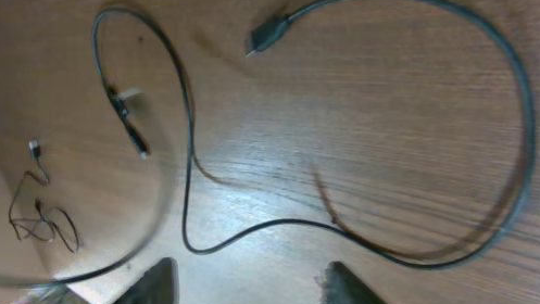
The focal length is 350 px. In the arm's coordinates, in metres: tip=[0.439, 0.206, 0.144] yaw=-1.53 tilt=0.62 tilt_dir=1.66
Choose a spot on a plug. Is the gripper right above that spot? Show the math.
Plug: pixel (271, 29)
Spot straight below the gripper: (408, 114)
Gap right in the picture ≈ -0.094 m
Gap up in the picture ≈ 0.040 m
Picture right, in the arm's axes = (cos(yaw), sin(yaw)) = (cos(-1.53), sin(-1.53)) = (0.041, -0.999)
Picture up, in the arm's axes = (-sin(yaw), cos(yaw)) = (0.999, 0.041)
Move = gap right × picture right + gap up × picture up = -0.094 × (0.041, -0.999) + 0.040 × (0.999, 0.041) = (0.036, 0.096) m
Goal = tip + move = (0.439, 0.206) + (0.036, 0.096) = (0.475, 0.302) m
Length of the move = √(0.036² + 0.096²) = 0.103 m
Lined up (within 0.02 m)? 0.103 ≥ 0.02, so no
